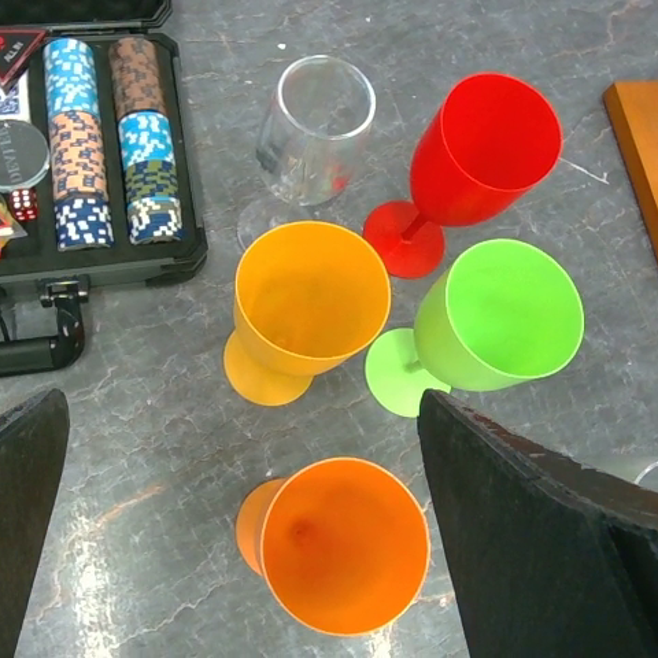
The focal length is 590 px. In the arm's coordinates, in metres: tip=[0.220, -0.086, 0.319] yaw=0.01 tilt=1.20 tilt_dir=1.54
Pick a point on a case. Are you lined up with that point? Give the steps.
Case: at (41, 274)
Where the gripper would land if lowered straight down: (204, 483)
Gap right in the picture ≈ -0.120 m
Gap up in the picture ≈ 0.140 m
Picture right, in the arm's axes = (cos(yaw), sin(yaw)) = (cos(0.01), sin(0.01)) = (1.000, 0.010)
Picture up, in the arm's axes = (-sin(yaw), cos(yaw)) = (-0.010, 1.000)
Move = gap right × picture right + gap up × picture up = -0.120 × (1.000, 0.010) + 0.140 × (-0.010, 1.000) = (-0.121, 0.139) m
Goal = tip + move = (0.220, -0.086) + (-0.121, 0.139) = (0.099, 0.053) m
Length of the move = √((-0.121)² + 0.139²) = 0.184 m
Lined up (within 0.02 m)? 0.184 ≥ 0.02, so no
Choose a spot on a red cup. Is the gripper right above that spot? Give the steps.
Red cup: at (490, 144)
Where the gripper would land if lowered straight down: (204, 483)
Gap right in the picture ≈ 0.193 m
Gap up in the picture ≈ 0.224 m
Picture right, in the arm's axes = (cos(yaw), sin(yaw)) = (cos(0.01), sin(0.01)) = (1.000, 0.010)
Picture up, in the arm's axes = (-sin(yaw), cos(yaw)) = (-0.010, 1.000)
Move = gap right × picture right + gap up × picture up = 0.193 × (1.000, 0.010) + 0.224 × (-0.010, 1.000) = (0.191, 0.226) m
Goal = tip + move = (0.220, -0.086) + (0.191, 0.226) = (0.411, 0.140) m
Length of the move = √(0.191² + 0.226²) = 0.296 m
Lined up (within 0.02 m)? 0.296 ≥ 0.02, so no
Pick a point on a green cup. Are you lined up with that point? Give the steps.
Green cup: at (494, 339)
Where the gripper would land if lowered straight down: (204, 483)
Gap right in the picture ≈ 0.193 m
Gap up in the picture ≈ 0.089 m
Picture right, in the arm's axes = (cos(yaw), sin(yaw)) = (cos(0.01), sin(0.01)) = (1.000, 0.010)
Picture up, in the arm's axes = (-sin(yaw), cos(yaw)) = (-0.010, 1.000)
Move = gap right × picture right + gap up × picture up = 0.193 × (1.000, 0.010) + 0.089 × (-0.010, 1.000) = (0.192, 0.091) m
Goal = tip + move = (0.220, -0.086) + (0.192, 0.091) = (0.412, 0.005) m
Length of the move = √(0.192² + 0.091²) = 0.212 m
Lined up (within 0.02 m)? 0.212 ≥ 0.02, so no
